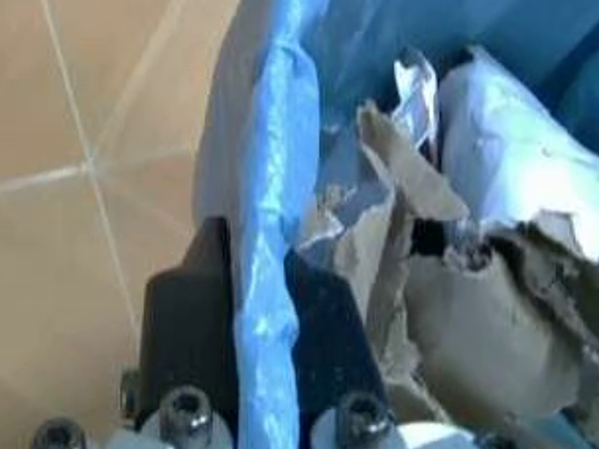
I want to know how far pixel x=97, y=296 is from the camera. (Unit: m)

0.435 metres

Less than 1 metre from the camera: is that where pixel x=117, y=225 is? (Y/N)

Y

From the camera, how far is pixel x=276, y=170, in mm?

118 millimetres

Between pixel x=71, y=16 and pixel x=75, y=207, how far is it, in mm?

146 millimetres

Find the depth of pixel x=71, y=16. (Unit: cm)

52.6 centimetres

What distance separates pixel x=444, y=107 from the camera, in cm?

23.2 centimetres

